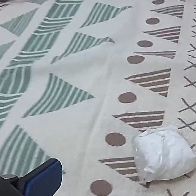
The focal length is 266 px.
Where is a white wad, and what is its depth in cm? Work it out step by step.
Position in the image: (163, 154)
Opposite edges: (134, 159), (191, 148)
Apparent size = √((191 - 134)² + (159 - 148)²) = 58 px
Actual size ≈ 4.3 cm
Distance from the camera = focal length · actual size / apparent size = 266 · 4.3 / 58 = 19.7 cm
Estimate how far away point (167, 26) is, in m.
0.325
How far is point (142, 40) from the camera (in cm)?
31.3
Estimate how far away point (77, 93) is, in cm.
26.9
